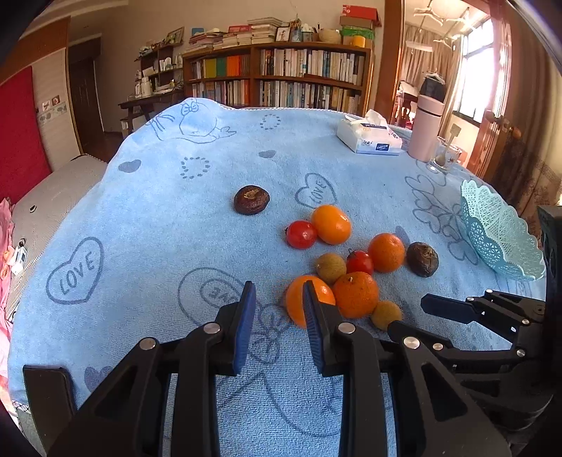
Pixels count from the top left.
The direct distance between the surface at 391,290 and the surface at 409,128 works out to 332.0cm.
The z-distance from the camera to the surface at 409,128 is 248.0cm.
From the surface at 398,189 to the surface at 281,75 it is 141.2cm.
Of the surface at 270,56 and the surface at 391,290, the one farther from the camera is the surface at 270,56.
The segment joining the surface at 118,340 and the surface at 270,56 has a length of 171.5cm.
